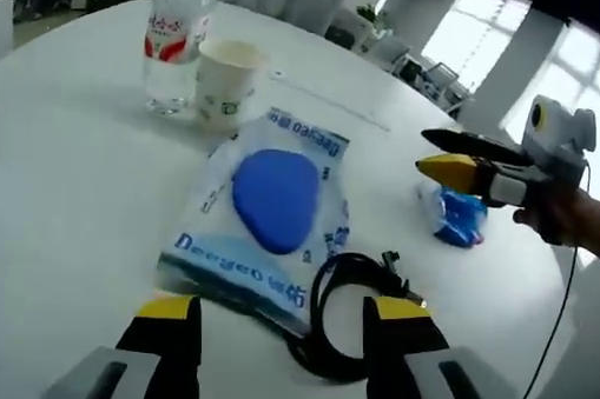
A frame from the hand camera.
For the wipes pack at (x=213, y=252), the width is 13.2 centimeters.
Of the wipes pack at (x=213, y=252) and the paper cup at (x=231, y=65), the one nearer the lens is the wipes pack.
